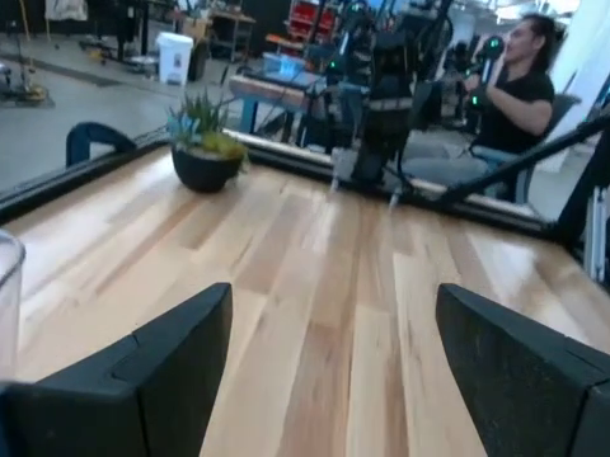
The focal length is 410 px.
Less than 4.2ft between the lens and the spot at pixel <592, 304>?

yes

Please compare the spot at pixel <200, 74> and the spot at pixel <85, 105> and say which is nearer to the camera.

the spot at pixel <85, 105>

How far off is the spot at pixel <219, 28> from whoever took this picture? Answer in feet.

~15.1ft

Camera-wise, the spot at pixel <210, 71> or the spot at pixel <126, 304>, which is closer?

the spot at pixel <126, 304>

